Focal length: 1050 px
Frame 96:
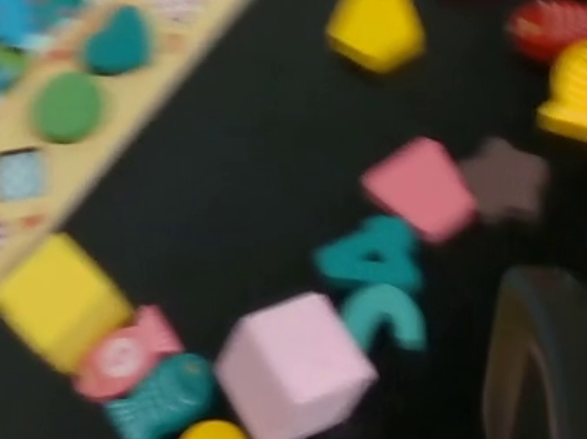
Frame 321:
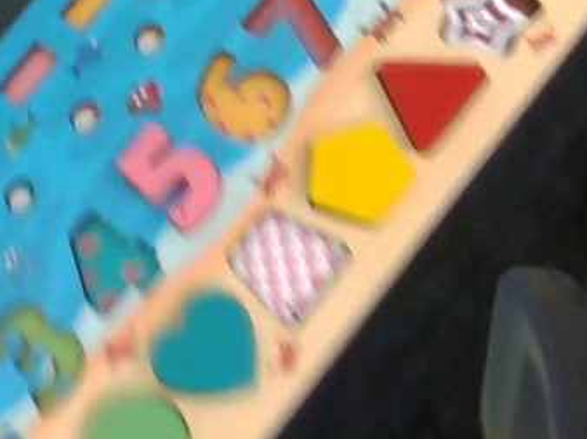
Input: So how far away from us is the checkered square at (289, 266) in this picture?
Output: roughly 35.8 cm
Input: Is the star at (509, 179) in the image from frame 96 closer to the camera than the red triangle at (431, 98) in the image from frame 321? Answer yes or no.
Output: no
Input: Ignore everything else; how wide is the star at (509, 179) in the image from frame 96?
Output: roughly 3.1 cm
